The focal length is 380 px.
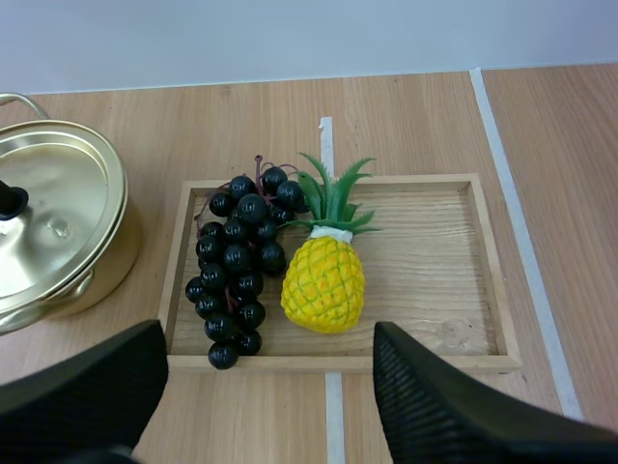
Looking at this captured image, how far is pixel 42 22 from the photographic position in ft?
1.181

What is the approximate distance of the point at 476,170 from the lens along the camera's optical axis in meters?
0.350

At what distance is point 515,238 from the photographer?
0.317m

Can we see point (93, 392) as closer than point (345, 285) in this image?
Yes

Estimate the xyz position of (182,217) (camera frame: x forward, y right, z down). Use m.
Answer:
(0.323, -0.113, -0.016)

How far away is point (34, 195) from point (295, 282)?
209 mm

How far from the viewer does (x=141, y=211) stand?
35.7 centimetres

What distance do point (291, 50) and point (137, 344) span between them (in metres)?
0.364

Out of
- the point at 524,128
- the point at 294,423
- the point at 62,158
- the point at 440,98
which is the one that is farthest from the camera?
the point at 440,98

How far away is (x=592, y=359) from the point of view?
272mm

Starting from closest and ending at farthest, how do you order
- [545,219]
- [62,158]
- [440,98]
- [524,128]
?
1. [62,158]
2. [545,219]
3. [524,128]
4. [440,98]

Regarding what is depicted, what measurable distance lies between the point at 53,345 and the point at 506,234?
0.391 metres

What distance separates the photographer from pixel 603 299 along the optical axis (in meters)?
0.290

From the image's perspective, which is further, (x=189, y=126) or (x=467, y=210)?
(x=189, y=126)

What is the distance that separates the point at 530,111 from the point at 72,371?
1.413ft

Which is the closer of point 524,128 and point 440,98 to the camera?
point 524,128

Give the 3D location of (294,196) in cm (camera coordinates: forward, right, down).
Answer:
(28.6, -1.4, -3.0)

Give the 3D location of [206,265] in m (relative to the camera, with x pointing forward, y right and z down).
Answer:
(0.269, -0.077, 0.021)

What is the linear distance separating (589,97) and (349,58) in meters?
0.249

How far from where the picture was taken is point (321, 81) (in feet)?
1.360

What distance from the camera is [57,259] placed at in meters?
0.259

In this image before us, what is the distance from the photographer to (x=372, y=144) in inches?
14.64

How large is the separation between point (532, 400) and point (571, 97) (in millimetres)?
304
